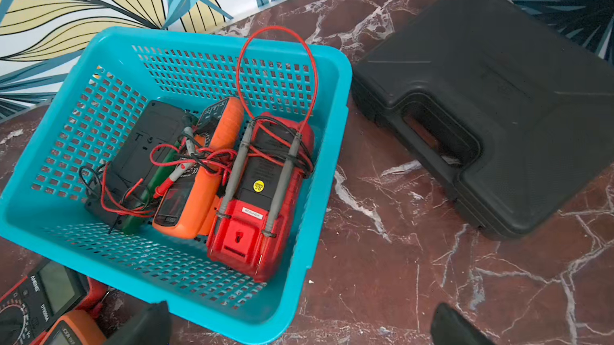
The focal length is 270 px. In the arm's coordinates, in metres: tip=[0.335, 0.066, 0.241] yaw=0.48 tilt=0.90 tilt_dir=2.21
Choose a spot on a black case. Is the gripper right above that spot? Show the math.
Black case: at (521, 102)
Spot straight below the gripper: (338, 300)
Error right in the picture ≈ 0.193 m
Error up in the picture ≈ 0.167 m
Picture right, in the arm's axes = (cos(yaw), sin(yaw)) = (cos(0.48), sin(0.48)) = (0.887, 0.462)
Picture up, in the arm's axes = (-sin(yaw), cos(yaw)) = (-0.462, 0.887)
Move = error right × picture right + error up × picture up = 0.193 × (0.887, 0.462) + 0.167 × (-0.462, 0.887) = (0.094, 0.237) m
New position = tip + move = (0.335, 0.066) + (0.094, 0.237) = (0.429, 0.303) m
Distance to move = √(0.094² + 0.237²) = 0.255 m
Lined up (within 0.02 m)? 0.255 ≥ 0.02, so no
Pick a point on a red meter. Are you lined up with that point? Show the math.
Red meter: at (247, 247)
Spot straight below the gripper: (338, 300)
Error right in the picture ≈ -0.088 m
Error up in the picture ≈ 0.047 m
Picture right, in the arm's axes = (cos(yaw), sin(yaw)) = (cos(0.48), sin(0.48)) = (0.887, 0.462)
Picture up, in the arm's axes = (-sin(yaw), cos(yaw)) = (-0.462, 0.887)
Move = error right × picture right + error up × picture up = -0.088 × (0.887, 0.462) + 0.047 × (-0.462, 0.887) = (-0.100, 0.001) m
New position = tip + move = (0.335, 0.066) + (-0.100, 0.001) = (0.235, 0.067) m
Distance to move = √((-0.100)² + 0.001²) = 0.100 m
Lined up (within 0.02 m)? 0.100 ≥ 0.02, so no
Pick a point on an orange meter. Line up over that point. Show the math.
Orange meter: at (185, 213)
Spot straight below the gripper: (338, 300)
Error right in the picture ≈ -0.152 m
Error up in the picture ≈ 0.078 m
Picture right, in the arm's axes = (cos(yaw), sin(yaw)) = (cos(0.48), sin(0.48)) = (0.887, 0.462)
Picture up, in the arm's axes = (-sin(yaw), cos(yaw)) = (-0.462, 0.887)
Move = error right × picture right + error up × picture up = -0.152 × (0.887, 0.462) + 0.078 × (-0.462, 0.887) = (-0.171, -0.001) m
New position = tip + move = (0.335, 0.066) + (-0.171, -0.001) = (0.164, 0.065) m
Distance to move = √((-0.171)² + (-0.001)²) = 0.171 m
Already lined up (within 0.02 m)? 0.171 ≥ 0.02, so no
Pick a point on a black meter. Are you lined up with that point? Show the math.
Black meter: at (56, 290)
Spot straight below the gripper: (338, 300)
Error right in the picture ≈ -0.342 m
Error up in the picture ≈ 0.007 m
Picture right, in the arm's axes = (cos(yaw), sin(yaw)) = (cos(0.48), sin(0.48)) = (0.887, 0.462)
Picture up, in the arm's axes = (-sin(yaw), cos(yaw)) = (-0.462, 0.887)
Move = error right × picture right + error up × picture up = -0.342 × (0.887, 0.462) + 0.007 × (-0.462, 0.887) = (-0.307, -0.152) m
New position = tip + move = (0.335, 0.066) + (-0.307, -0.152) = (0.028, -0.086) m
Distance to move = √((-0.307)² + (-0.152)²) = 0.343 m
Lined up (within 0.02 m)? 0.343 ≥ 0.02, so no
